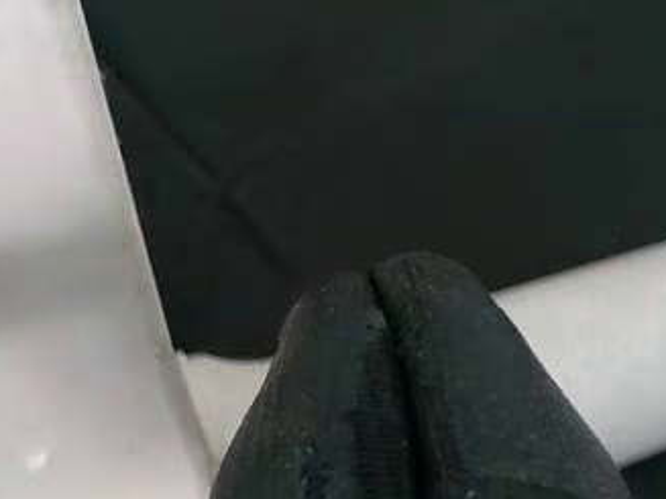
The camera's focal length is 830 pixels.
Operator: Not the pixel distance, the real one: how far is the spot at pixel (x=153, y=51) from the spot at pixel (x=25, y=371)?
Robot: roughly 186 mm
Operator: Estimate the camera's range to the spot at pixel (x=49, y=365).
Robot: roughly 107 mm
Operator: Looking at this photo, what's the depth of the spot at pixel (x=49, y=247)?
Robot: roughly 91 mm
